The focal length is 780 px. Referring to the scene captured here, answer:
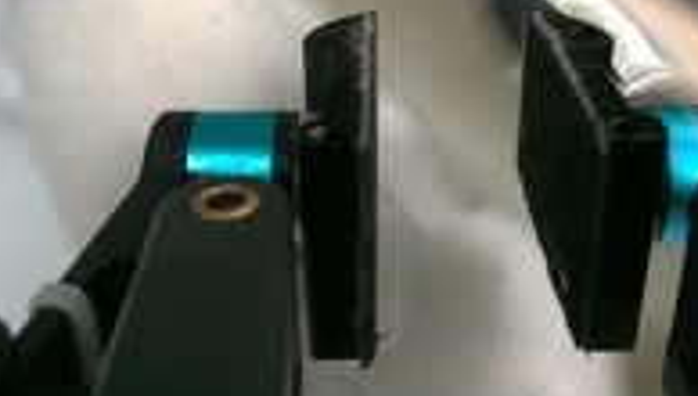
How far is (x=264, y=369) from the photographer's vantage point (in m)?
0.06

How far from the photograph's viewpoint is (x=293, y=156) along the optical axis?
85 millimetres

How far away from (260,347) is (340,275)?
30 millimetres

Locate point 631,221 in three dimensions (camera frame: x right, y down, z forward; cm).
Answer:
(3.1, 0.2, 8.4)

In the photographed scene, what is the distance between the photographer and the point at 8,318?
0.22 m

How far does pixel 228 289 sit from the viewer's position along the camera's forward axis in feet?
0.20

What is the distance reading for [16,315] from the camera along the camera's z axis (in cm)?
22.4

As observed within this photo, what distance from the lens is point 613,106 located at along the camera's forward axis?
8.7 cm

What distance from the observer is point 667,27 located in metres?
0.32

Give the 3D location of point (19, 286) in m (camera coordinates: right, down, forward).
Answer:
(-0.092, 0.024, 0.228)

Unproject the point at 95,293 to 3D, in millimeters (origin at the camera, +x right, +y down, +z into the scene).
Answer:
(-23, 8, 73)

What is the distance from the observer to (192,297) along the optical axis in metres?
0.06

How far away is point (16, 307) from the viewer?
22.4 cm
